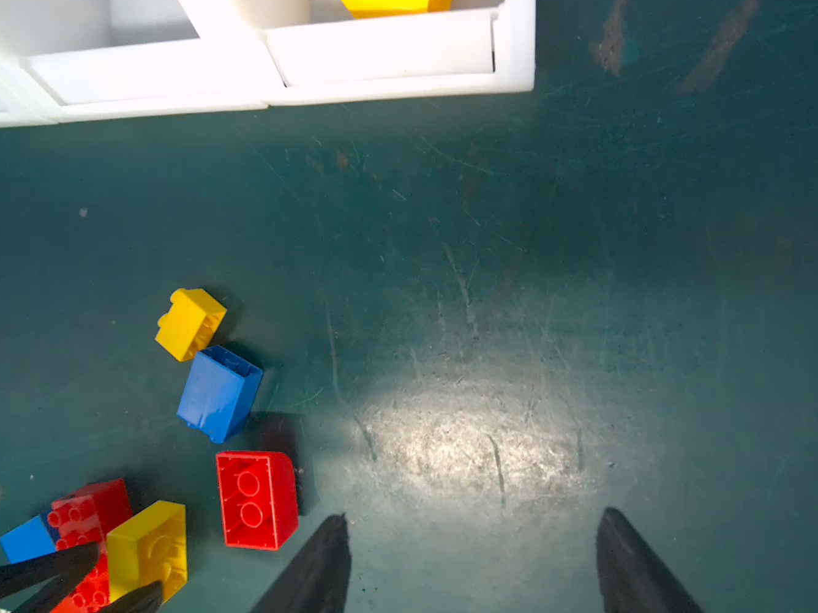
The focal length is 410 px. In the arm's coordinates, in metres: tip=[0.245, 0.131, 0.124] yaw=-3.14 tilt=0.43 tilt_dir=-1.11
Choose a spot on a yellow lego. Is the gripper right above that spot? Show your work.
Yellow lego: pixel (189, 325)
Where the gripper would land: (503, 392)
Offset right in the image ≈ -0.167 m
Offset up in the image ≈ 0.030 m
Image right, in the arm's axes = (cos(yaw), sin(yaw)) = (cos(-3.14), sin(-3.14)) = (-1.000, -0.002)
Image up, in the arm's axes = (-sin(yaw), cos(yaw)) = (0.002, -1.000)
Move = offset right × image right + offset up × image up = -0.167 × (-1.000, -0.002) + 0.030 × (0.002, -1.000) = (0.167, -0.030) m
Target = tip + move = (0.245, 0.131) + (0.167, -0.030) = (0.412, 0.101) m
Length of the move = √(0.167² + (-0.030)²) = 0.170 m
Lined up (within 0.02 m)? 0.170 ≥ 0.02, so no
